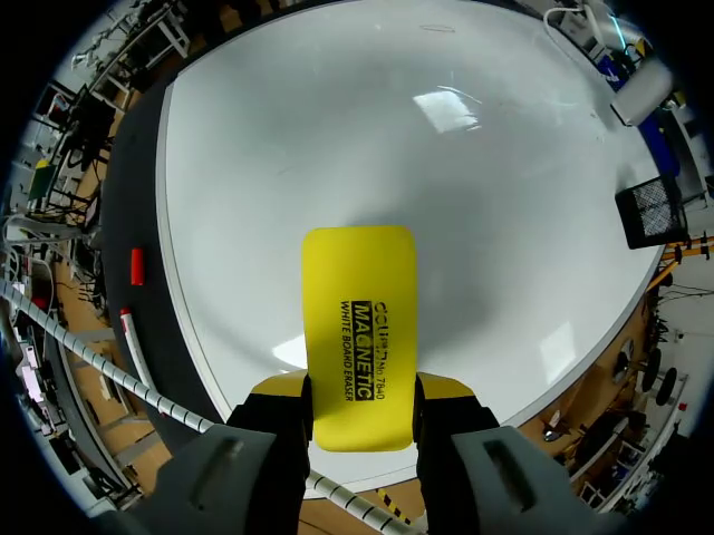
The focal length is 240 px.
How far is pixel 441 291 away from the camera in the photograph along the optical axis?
15.1 cm

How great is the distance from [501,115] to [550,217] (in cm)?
10.6

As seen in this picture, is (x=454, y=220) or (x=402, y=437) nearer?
(x=402, y=437)

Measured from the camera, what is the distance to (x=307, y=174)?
159 mm

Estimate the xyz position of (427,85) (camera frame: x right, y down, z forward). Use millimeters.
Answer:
(60, -173, 160)

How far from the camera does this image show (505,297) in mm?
149

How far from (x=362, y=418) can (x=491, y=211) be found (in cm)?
15.8

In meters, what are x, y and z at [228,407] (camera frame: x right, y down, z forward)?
(-0.114, 0.114, 0.151)

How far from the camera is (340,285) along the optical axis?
8.9 centimetres

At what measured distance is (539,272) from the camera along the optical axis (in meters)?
0.148

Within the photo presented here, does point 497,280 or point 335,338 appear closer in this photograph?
point 335,338

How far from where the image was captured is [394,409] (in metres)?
0.086

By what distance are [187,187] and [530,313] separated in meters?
0.314

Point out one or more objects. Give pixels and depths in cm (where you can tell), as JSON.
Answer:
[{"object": "mesh holder", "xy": [653, 211]}, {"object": "eraser", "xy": [359, 323], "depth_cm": 8.8}]

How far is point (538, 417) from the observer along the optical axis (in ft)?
0.471

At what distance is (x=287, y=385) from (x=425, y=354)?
9.9 centimetres

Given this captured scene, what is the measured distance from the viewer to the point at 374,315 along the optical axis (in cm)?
8.9
